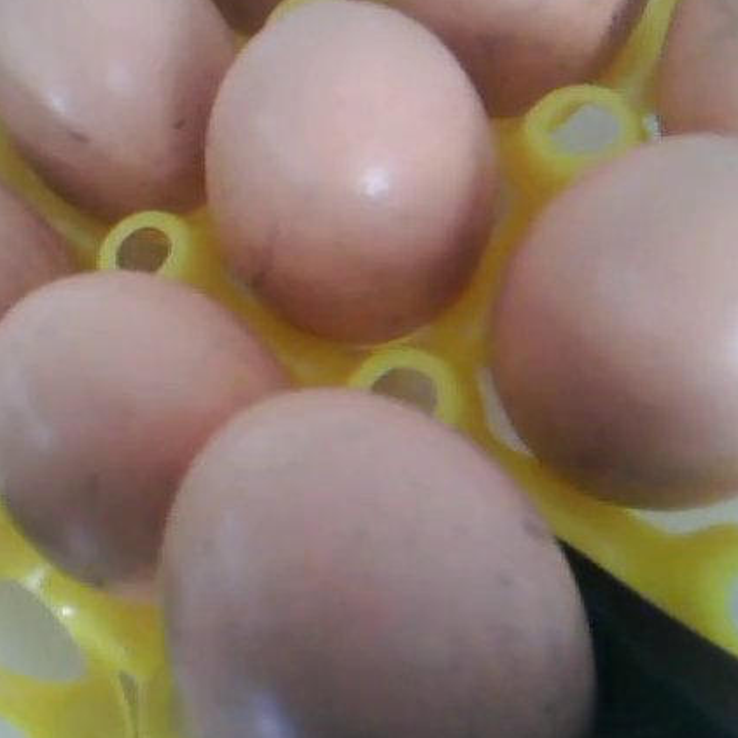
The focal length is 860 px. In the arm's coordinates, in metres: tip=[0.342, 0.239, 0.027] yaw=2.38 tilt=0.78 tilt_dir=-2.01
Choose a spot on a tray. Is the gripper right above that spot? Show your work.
Tray: pixel (41, 625)
Going straight down, the gripper lands at: (241, 586)
Gap right in the picture ~ -0.036 m
Gap up in the picture ~ -0.004 m
Picture right, in the arm's axes = (cos(yaw), sin(yaw)) = (cos(2.38), sin(2.38)) = (-0.724, 0.690)
Picture up, in the arm's axes = (-sin(yaw), cos(yaw)) = (-0.690, -0.724)
Move = gap right * picture right + gap up * picture up = -0.036 * (-0.724, 0.690) + (-0.004) * (-0.690, -0.724) = (0.029, -0.022) m
Target = tip + move = (0.342, 0.239) + (0.029, -0.022) = (0.371, 0.217) m
Length of the move = sqrt(0.029**2 + (-0.022)**2) = 0.036 m
Lined up (within 0.02 m)? 0.036 >= 0.02, so no
